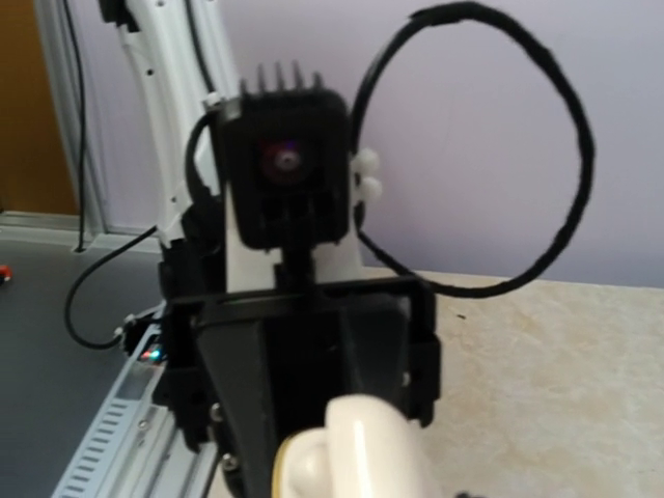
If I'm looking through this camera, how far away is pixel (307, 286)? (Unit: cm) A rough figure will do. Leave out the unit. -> 19
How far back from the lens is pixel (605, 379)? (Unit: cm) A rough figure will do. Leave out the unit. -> 52
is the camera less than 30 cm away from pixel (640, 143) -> no
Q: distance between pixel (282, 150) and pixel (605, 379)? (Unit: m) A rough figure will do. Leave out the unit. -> 0.52
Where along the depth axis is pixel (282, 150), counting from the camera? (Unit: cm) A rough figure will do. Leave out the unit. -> 14
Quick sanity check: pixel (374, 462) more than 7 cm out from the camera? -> yes
